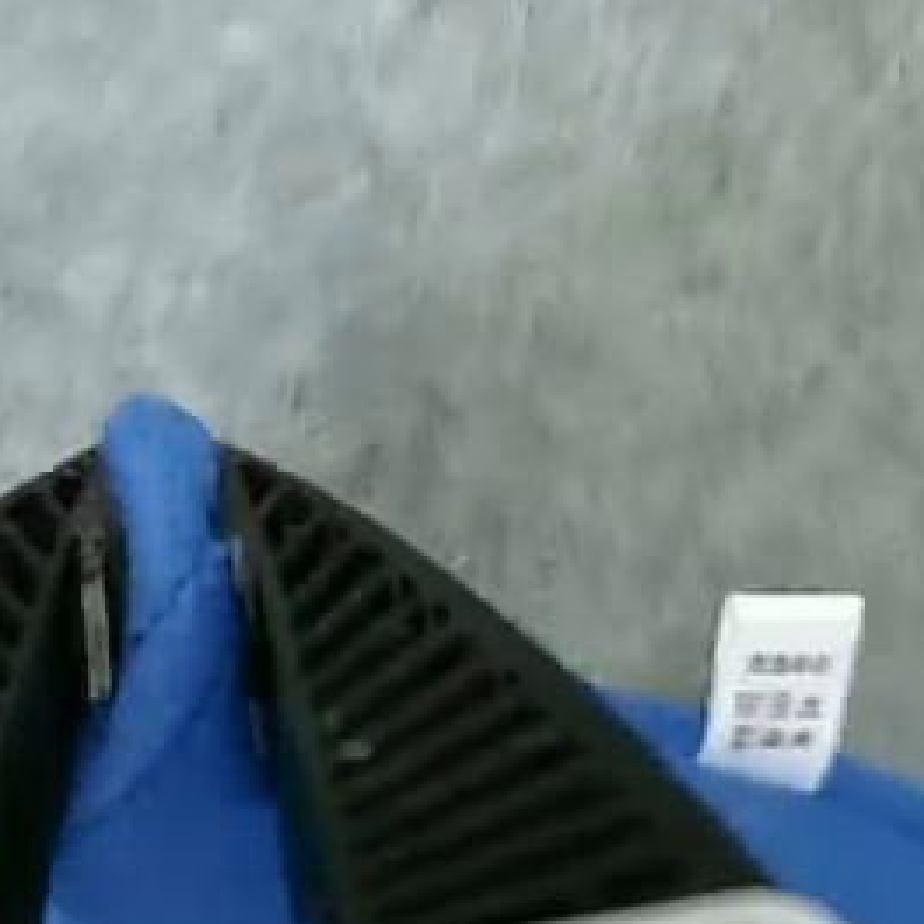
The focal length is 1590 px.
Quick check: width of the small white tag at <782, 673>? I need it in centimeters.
1.5 centimeters
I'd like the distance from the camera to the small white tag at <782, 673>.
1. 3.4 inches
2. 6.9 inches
2.
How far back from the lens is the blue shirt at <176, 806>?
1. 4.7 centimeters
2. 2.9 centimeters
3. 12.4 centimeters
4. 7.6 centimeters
3.
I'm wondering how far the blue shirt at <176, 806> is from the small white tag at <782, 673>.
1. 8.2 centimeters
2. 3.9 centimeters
1.
